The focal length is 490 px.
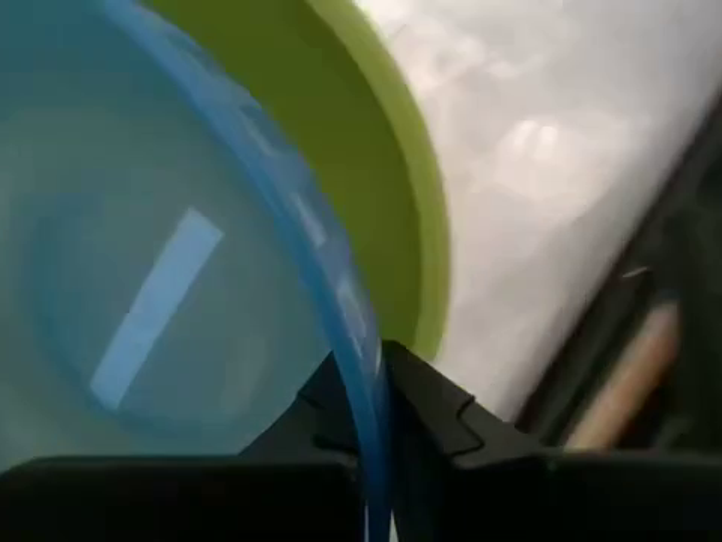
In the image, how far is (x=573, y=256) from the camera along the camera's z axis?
0.638 feet

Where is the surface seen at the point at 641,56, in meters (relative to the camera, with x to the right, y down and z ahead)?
(0.100, -0.077, 0.183)

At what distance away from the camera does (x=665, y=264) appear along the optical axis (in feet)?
0.629

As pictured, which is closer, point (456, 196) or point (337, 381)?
point (337, 381)

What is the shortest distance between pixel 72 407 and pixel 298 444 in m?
0.112

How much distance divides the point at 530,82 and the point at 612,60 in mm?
30

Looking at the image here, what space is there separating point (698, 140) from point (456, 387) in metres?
0.167

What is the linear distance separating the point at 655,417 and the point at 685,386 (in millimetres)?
17

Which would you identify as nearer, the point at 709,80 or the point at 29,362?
the point at 29,362

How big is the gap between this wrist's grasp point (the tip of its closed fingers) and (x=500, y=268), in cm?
10.0

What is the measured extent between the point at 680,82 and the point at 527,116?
0.056m

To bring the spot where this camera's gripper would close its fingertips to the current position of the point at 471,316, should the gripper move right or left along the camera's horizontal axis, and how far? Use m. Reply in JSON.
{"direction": "right", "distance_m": 0.042}

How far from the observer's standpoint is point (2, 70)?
10.1 centimetres

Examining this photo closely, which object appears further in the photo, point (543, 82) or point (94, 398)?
point (543, 82)

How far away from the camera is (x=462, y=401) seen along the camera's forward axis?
0.241 ft

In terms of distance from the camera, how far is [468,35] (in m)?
0.179

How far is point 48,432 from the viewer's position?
0.137m

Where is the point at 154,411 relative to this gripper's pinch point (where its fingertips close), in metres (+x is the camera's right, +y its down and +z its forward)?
(-0.062, 0.022, 0.027)

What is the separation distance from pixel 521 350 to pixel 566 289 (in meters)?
0.029

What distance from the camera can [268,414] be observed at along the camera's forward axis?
0.127 m

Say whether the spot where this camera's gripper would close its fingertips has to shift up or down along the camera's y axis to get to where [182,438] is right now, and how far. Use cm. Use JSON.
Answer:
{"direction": "down", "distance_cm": 2.9}

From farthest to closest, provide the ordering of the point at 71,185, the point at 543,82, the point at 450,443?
1. the point at 543,82
2. the point at 71,185
3. the point at 450,443

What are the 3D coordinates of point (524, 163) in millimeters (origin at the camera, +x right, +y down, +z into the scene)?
(60, -40, 187)

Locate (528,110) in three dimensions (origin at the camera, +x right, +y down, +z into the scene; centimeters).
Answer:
(6.1, -5.9, 18.4)

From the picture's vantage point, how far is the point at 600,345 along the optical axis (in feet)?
0.643

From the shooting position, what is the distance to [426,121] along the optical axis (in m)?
0.183

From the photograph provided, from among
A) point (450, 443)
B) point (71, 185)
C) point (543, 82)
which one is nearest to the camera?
point (450, 443)
